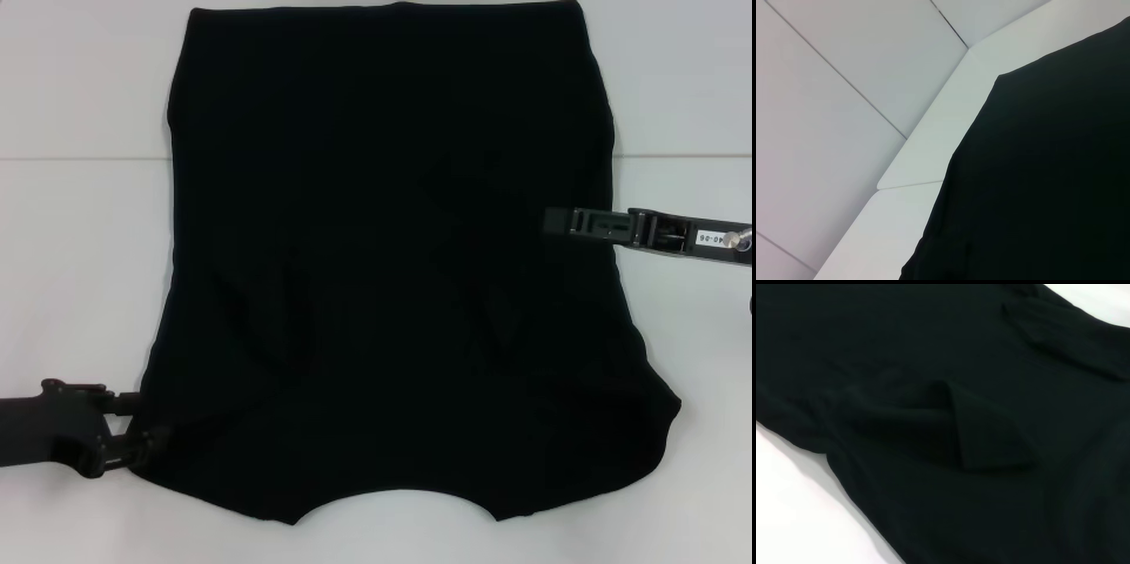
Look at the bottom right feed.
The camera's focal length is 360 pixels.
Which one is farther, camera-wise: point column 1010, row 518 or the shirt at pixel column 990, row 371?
The shirt at pixel column 990, row 371.
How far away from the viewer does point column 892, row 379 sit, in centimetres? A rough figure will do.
34 centimetres.
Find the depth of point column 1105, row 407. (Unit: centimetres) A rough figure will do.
36 centimetres.
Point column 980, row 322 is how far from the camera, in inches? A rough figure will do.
18 inches.
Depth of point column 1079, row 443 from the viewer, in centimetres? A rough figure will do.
32 centimetres.
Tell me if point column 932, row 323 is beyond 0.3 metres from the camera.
Yes.
